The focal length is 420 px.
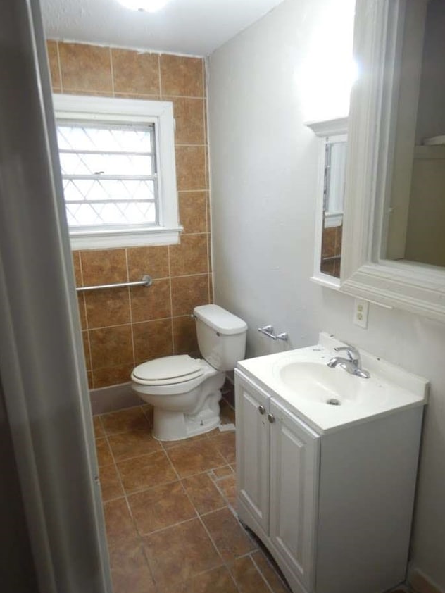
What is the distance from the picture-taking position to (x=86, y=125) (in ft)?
8.52

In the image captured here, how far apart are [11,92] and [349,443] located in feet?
4.37

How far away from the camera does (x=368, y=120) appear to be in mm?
1403

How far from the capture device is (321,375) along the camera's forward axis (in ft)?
5.77

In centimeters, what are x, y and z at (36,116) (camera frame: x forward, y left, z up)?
(35, 16, 15)

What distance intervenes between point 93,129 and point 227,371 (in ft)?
5.76

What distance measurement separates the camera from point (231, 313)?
9.18ft

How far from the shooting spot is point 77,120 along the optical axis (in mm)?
2548

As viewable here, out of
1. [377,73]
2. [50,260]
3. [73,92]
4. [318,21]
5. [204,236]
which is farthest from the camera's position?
[204,236]

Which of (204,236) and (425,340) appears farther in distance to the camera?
(204,236)

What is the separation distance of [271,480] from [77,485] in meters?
1.34

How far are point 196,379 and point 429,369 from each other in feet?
4.65

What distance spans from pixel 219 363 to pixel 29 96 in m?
2.33

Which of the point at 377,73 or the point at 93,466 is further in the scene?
the point at 377,73

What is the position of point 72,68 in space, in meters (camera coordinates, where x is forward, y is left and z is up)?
(2.41, 0.86, 1.31)

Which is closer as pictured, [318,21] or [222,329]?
[318,21]

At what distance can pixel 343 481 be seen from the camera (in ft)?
4.52

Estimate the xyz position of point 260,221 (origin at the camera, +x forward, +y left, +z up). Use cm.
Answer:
(236, -21, 42)

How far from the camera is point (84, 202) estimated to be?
2686mm

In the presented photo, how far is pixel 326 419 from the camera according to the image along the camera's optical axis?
133 cm

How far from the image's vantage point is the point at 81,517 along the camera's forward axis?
0.45 metres

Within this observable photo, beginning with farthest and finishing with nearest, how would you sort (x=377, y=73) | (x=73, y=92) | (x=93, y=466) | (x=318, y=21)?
1. (x=73, y=92)
2. (x=318, y=21)
3. (x=377, y=73)
4. (x=93, y=466)

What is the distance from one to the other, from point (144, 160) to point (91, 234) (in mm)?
632
